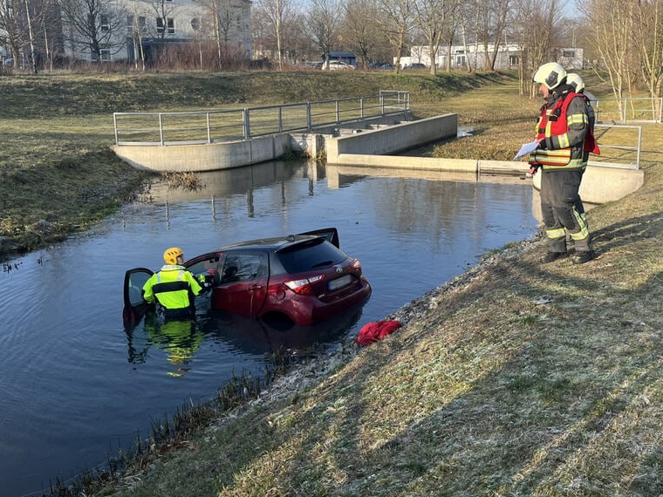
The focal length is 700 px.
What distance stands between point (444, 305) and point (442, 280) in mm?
2662

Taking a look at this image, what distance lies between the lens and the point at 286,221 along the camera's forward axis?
53.8ft

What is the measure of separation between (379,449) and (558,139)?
4.44 m

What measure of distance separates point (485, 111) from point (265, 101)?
14.1 metres

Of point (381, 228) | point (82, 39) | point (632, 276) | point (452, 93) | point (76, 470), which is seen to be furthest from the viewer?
point (82, 39)

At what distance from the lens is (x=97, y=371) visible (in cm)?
826

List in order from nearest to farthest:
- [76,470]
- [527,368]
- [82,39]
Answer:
[527,368], [76,470], [82,39]

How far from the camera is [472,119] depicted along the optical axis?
1634 inches

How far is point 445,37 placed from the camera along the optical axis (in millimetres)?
64515

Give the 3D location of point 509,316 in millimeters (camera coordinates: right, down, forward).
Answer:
(1690, 649, 6542)

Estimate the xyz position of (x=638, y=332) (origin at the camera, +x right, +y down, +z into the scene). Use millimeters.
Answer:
(2538, 697, 5684)

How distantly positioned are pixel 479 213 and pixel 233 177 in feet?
33.0

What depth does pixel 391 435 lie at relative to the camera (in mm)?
4668

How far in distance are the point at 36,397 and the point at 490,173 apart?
60.0ft

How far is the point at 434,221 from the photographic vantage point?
1578cm

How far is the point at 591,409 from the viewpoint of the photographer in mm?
4454

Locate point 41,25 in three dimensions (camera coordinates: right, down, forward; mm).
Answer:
(-22178, -17052, 54129)

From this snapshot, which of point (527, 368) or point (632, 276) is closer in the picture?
point (527, 368)

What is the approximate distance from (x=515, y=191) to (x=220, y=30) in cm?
6229

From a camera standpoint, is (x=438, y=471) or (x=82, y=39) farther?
(x=82, y=39)

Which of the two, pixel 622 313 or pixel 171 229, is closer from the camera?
pixel 622 313

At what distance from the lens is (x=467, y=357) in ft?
18.7

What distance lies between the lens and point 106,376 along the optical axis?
812cm
